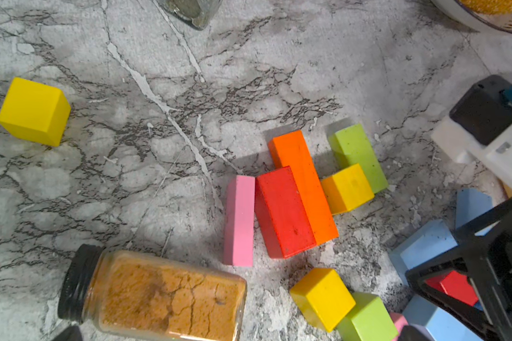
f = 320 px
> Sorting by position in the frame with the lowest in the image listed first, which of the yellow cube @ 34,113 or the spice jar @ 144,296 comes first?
The spice jar.
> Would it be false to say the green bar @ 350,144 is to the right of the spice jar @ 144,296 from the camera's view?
No.
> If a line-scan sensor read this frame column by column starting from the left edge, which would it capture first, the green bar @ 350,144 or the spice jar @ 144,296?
The spice jar.
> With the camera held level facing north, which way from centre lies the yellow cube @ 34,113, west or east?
West.
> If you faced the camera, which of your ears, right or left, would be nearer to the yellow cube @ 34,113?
Right.
